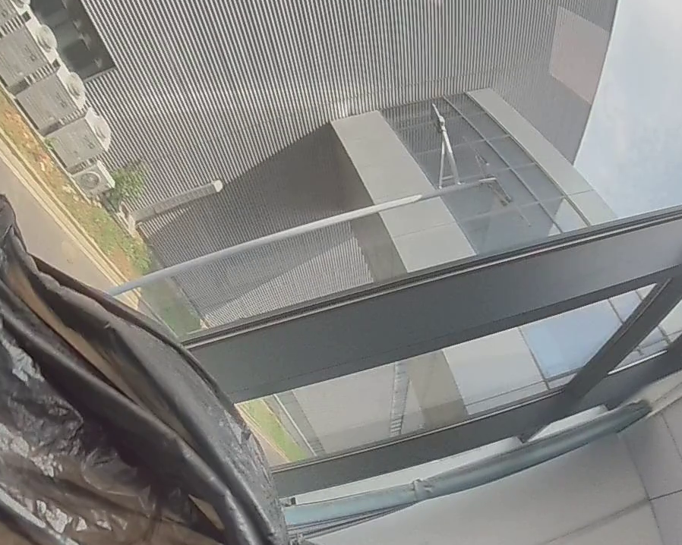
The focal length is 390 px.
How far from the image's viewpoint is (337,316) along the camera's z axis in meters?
0.971

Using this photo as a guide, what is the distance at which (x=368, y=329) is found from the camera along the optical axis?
0.968 m

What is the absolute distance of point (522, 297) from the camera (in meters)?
1.008

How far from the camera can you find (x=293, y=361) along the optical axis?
932 mm

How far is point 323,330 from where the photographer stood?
0.958m

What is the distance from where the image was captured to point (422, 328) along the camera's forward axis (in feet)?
3.215

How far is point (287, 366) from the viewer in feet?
3.049

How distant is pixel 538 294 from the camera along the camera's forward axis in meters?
1.013
